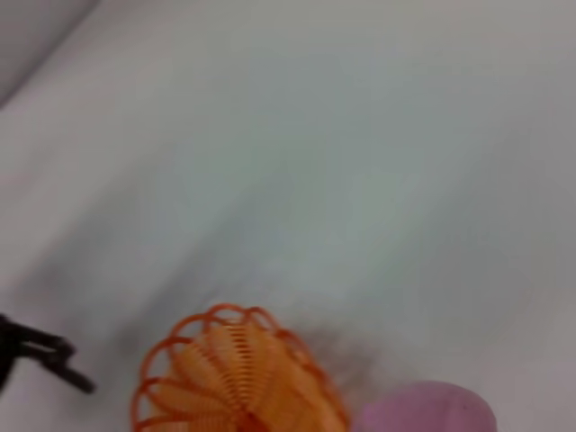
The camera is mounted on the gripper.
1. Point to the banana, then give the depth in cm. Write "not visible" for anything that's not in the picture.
not visible
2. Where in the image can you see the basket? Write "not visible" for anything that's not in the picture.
(238, 379)
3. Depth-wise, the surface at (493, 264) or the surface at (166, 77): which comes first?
The surface at (493, 264)
